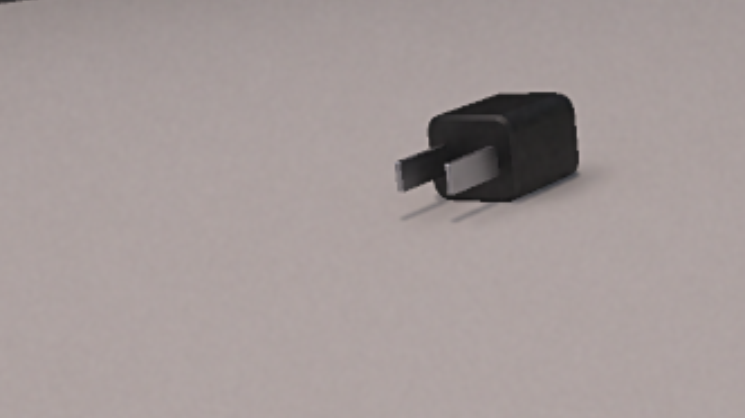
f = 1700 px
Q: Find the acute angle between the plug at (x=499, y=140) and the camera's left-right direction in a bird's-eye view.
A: 53°
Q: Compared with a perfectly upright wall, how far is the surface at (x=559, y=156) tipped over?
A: 1°
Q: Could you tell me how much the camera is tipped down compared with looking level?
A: 12°
